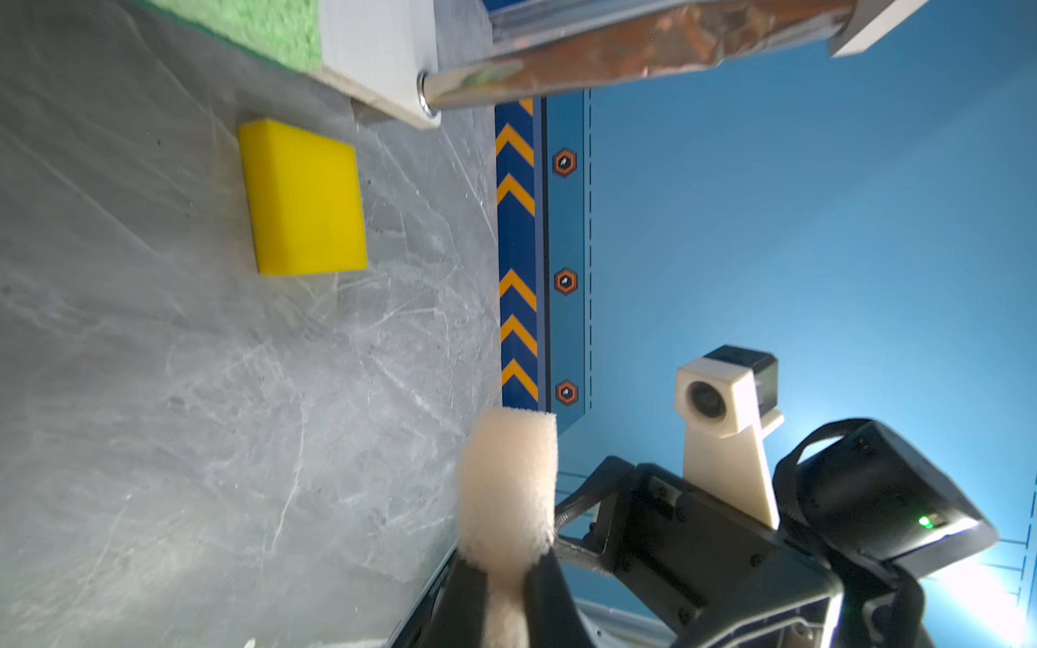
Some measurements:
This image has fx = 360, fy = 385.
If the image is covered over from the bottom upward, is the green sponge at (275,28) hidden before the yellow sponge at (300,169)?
no

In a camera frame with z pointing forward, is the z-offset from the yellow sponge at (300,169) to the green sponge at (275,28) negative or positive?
negative

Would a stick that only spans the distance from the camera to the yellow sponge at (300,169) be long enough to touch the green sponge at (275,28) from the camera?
yes

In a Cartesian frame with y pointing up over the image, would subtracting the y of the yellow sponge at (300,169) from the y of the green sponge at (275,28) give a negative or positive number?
positive

